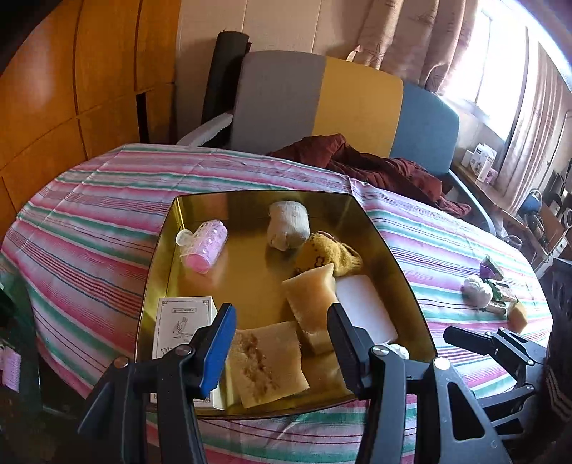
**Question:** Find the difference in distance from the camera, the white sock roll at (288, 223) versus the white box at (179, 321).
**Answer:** The depth of the white sock roll at (288, 223) exceeds that of the white box at (179, 321) by 0.123 m.

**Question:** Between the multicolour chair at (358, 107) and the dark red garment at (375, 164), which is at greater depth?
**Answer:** When the multicolour chair at (358, 107) and the dark red garment at (375, 164) are compared by camera distance, the farther is the multicolour chair.

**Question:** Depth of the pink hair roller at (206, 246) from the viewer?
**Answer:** The pink hair roller at (206, 246) appears at a camera distance of 0.253 m.

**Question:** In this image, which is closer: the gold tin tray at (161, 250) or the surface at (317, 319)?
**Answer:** Measured from the camera, the closer of the gold tin tray at (161, 250) and the surface at (317, 319) is the surface at (317, 319).

